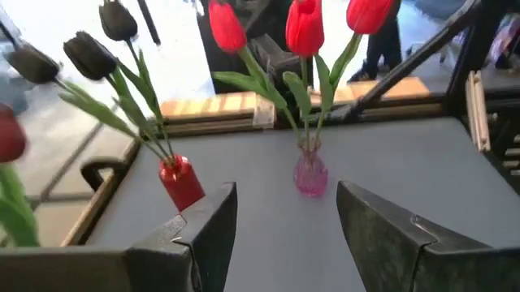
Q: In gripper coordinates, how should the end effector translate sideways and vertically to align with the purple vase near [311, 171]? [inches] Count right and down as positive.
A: (2.7, 5.0)
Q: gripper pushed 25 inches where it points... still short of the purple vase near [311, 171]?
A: Nope
